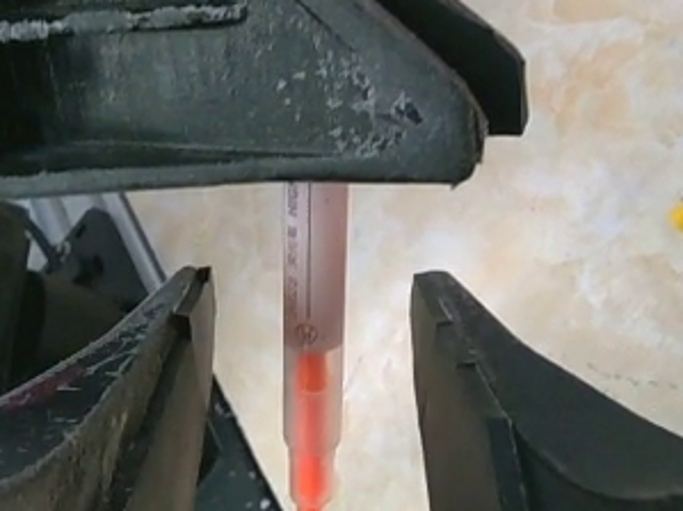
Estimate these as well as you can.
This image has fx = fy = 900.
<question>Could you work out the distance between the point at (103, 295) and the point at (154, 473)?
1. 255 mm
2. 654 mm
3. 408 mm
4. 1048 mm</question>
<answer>3</answer>
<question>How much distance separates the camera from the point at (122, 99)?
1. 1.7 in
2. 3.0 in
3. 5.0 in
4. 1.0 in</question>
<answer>3</answer>
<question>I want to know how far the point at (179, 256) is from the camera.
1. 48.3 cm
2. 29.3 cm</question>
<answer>1</answer>
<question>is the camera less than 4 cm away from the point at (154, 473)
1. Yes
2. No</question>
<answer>2</answer>
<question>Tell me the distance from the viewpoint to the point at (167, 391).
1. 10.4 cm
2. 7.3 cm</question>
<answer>1</answer>
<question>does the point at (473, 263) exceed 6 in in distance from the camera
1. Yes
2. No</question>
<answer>1</answer>
